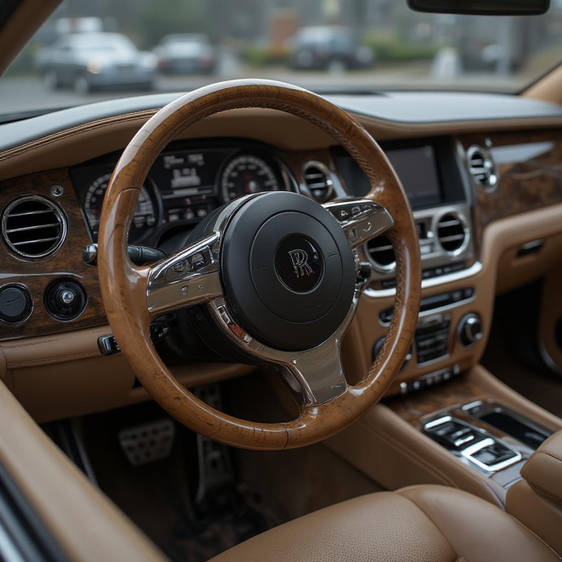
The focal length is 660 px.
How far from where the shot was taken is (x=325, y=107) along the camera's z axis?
1.27m

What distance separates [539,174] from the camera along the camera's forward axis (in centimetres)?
229

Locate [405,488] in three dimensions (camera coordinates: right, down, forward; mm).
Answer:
(256, 424, 1357)

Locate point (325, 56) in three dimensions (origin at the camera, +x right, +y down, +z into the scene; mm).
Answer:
(1232, -6265, 18484)

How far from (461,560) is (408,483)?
550 mm

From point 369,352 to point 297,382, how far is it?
619 millimetres

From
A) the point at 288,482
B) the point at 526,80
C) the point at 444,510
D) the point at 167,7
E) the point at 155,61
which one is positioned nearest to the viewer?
the point at 444,510

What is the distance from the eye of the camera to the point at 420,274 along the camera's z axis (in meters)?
1.37

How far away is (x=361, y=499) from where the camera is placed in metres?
1.27

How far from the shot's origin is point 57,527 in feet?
2.06

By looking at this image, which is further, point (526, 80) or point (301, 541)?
point (526, 80)

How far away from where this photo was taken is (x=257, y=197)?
119cm

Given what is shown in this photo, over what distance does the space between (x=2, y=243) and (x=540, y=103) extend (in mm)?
1982

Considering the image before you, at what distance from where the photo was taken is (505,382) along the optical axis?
2545 mm

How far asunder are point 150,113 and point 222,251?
450mm

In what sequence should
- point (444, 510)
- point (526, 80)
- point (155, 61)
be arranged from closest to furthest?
point (444, 510), point (526, 80), point (155, 61)

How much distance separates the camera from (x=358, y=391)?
125 cm

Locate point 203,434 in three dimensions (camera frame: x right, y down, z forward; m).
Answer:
(-0.13, 0.26, 1.10)

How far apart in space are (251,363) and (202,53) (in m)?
17.6

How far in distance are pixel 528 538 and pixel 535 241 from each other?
1277 mm

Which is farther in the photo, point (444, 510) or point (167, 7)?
point (167, 7)

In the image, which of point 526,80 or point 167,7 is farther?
point 167,7

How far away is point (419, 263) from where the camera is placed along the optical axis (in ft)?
4.52
